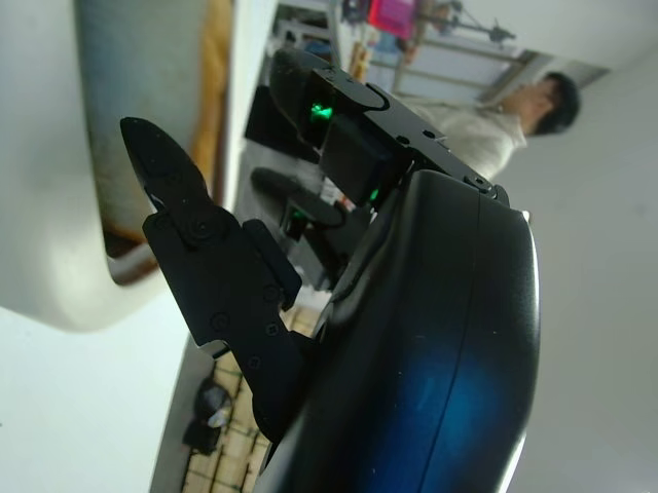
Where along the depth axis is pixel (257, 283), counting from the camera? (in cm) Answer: 7.5 cm
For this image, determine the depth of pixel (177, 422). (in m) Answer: 2.712 m
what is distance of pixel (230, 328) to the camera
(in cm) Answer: 7.1 cm
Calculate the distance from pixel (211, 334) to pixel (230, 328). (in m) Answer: 0.005 m
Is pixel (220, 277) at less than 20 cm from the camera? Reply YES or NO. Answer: YES
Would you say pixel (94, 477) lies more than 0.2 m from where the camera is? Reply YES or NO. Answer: YES
